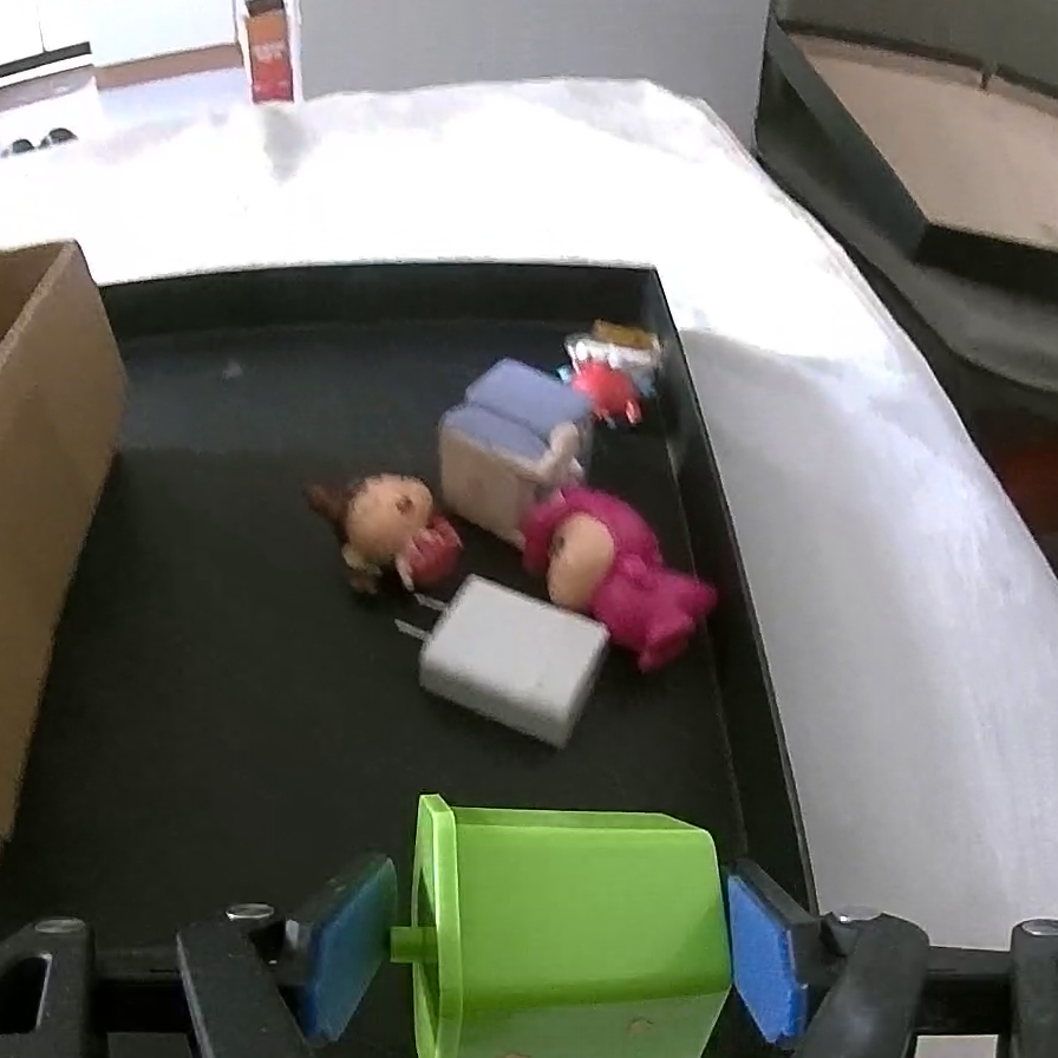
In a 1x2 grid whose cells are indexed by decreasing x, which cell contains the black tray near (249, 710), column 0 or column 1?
column 1
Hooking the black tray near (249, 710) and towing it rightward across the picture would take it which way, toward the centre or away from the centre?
toward the centre
